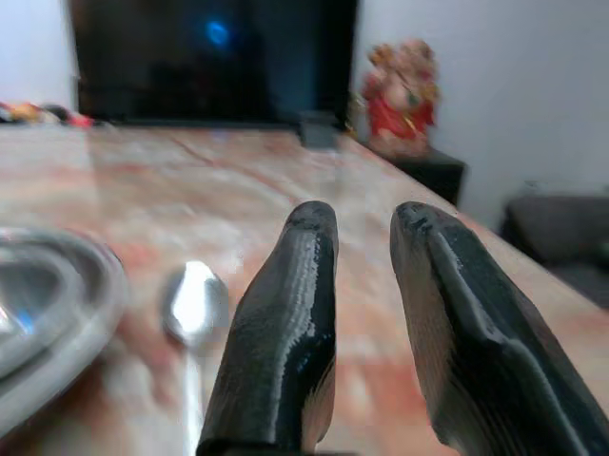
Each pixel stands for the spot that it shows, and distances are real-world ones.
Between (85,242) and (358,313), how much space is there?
179 millimetres

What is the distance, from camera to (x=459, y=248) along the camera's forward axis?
6.9cm

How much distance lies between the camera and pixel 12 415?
12.2cm

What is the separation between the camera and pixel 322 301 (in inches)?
2.41

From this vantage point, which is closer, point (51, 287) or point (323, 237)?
point (323, 237)

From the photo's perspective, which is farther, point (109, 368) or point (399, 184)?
point (399, 184)

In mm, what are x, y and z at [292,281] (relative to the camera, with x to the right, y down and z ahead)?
(-2, 10, 63)

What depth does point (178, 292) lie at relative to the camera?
25.9cm

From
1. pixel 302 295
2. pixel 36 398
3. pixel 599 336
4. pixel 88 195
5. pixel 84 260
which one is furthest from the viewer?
pixel 88 195

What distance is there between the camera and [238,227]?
0.396 metres

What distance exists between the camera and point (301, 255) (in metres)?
0.068

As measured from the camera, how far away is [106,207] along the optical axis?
17.08 inches

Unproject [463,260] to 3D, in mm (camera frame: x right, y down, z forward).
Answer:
(28, 7, 66)

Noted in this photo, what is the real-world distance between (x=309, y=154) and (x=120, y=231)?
0.464 meters

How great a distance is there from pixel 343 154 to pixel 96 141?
506 millimetres

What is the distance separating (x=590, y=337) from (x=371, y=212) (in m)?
0.249

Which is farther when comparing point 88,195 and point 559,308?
point 88,195

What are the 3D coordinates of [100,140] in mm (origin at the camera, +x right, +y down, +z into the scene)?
(-424, -167, 792)

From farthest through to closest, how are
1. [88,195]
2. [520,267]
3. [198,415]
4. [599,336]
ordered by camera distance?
[88,195]
[520,267]
[599,336]
[198,415]

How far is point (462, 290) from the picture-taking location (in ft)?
0.205

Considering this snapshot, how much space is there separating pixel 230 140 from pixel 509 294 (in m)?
0.841

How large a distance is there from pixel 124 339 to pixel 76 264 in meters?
0.051

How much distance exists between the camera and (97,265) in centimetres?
21.1
